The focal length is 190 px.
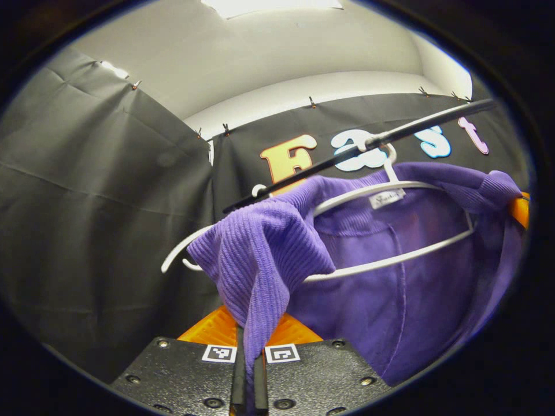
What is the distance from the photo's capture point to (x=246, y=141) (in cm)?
92.4

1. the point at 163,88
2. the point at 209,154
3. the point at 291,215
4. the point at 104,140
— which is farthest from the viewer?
the point at 163,88

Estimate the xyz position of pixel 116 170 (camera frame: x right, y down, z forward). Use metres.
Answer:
(-0.503, -0.143, 0.408)

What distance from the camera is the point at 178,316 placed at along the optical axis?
0.469 meters

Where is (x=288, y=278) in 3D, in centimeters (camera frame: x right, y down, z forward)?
(0.9, 5.6, 12.1)

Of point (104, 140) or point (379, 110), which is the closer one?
point (104, 140)

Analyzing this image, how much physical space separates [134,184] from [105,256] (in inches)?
11.58

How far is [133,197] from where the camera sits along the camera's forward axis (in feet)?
1.531

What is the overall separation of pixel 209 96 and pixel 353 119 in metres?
1.721

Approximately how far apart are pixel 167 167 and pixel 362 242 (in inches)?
29.72

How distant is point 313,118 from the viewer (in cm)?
82.5

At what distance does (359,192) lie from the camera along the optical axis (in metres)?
0.197

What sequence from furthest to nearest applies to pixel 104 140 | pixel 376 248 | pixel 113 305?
pixel 104 140 > pixel 113 305 > pixel 376 248

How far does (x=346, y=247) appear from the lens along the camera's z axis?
0.194m

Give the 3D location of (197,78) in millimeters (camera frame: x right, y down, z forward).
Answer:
(-764, -1556, 1339)

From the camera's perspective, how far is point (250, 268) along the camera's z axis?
0.100 m

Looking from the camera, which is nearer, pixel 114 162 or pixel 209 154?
pixel 114 162

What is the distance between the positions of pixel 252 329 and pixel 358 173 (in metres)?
0.678

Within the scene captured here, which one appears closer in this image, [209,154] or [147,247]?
[147,247]

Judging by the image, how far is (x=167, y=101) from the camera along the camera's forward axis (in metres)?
1.485

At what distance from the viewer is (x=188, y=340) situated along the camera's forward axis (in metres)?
0.064

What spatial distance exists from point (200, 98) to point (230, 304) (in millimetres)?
2286

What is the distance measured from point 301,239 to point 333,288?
9.8 cm
